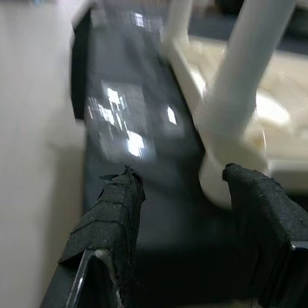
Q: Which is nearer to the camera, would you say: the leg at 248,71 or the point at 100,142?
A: The leg at 248,71.
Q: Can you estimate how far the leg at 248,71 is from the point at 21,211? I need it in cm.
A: Around 87.2 centimetres.
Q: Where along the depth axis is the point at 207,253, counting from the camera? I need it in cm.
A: Around 17.1 centimetres.
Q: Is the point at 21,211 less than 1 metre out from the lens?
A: Yes.
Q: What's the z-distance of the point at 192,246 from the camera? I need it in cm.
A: Around 16.9 centimetres.
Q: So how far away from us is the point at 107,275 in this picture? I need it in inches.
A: Around 2.4 inches.
